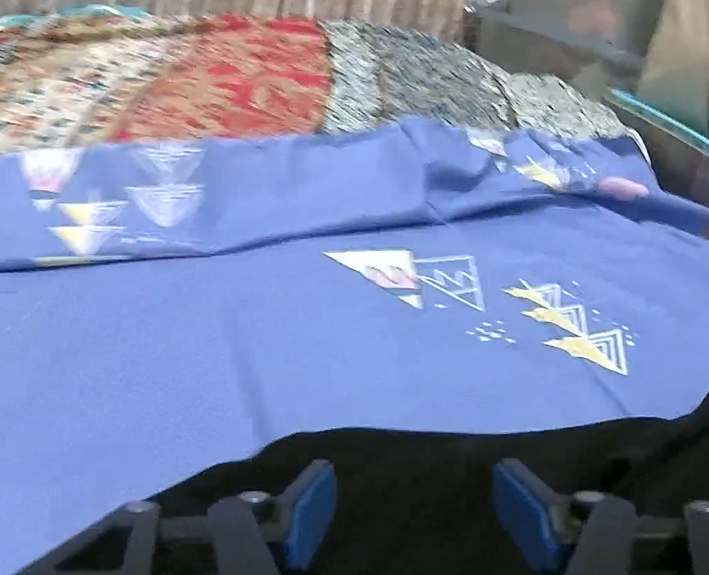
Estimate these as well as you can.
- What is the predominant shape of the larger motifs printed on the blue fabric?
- Triangular
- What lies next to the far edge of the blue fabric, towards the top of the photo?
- A multicoloured patterned fabric
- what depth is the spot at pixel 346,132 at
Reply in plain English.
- The camera sees the spot at pixel 346,132 at a depth of 0.632 m.
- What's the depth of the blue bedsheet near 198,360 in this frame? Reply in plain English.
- The distance between the camera and the blue bedsheet near 198,360 comes out to 0.361 m.
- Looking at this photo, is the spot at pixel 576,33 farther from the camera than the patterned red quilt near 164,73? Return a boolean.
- true
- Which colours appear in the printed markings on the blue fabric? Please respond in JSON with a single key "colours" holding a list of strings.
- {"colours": ["white", "yellow", "pink"]}
